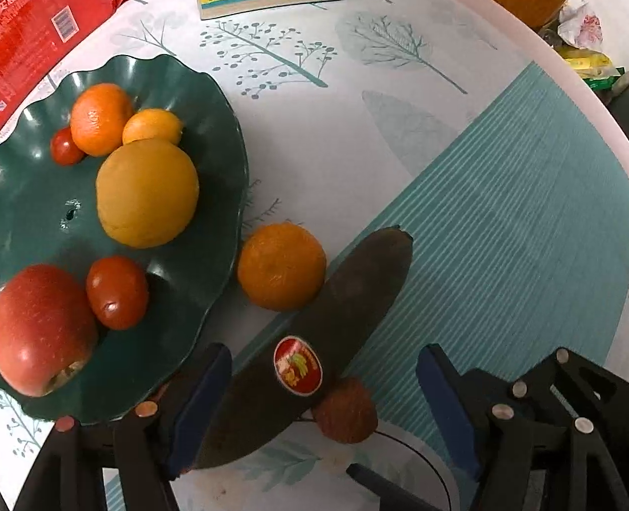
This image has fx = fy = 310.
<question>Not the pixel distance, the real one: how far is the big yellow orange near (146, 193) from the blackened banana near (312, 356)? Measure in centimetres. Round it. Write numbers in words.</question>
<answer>ten centimetres</answer>
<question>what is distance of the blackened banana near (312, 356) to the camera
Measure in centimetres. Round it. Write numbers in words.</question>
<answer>twelve centimetres</answer>
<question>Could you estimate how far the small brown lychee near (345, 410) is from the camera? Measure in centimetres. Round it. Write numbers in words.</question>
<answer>twelve centimetres</answer>
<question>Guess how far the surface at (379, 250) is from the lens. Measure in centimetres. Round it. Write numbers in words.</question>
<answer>twelve centimetres</answer>
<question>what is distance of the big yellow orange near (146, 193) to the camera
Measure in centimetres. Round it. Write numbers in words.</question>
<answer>twelve centimetres</answer>
